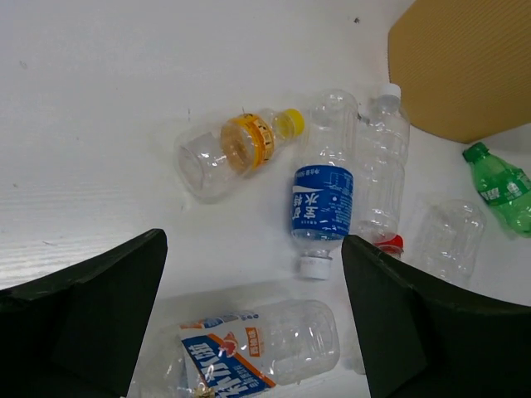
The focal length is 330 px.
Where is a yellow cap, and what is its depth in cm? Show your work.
Location: (297, 119)
Edges: (290, 108), (301, 132)
Apparent span = √((301 − 290)² + (132 − 108)²) = 26 px
Physical span ≈ 2.8 cm
Distance from the camera = focal length × physical span ÷ apparent span = 330 × 2.8 ÷ 26 = 35.5 cm
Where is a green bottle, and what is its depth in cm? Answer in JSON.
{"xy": [502, 184], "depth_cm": 48.1}
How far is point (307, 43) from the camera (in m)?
0.441
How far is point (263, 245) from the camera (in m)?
0.350
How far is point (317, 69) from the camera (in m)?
0.438
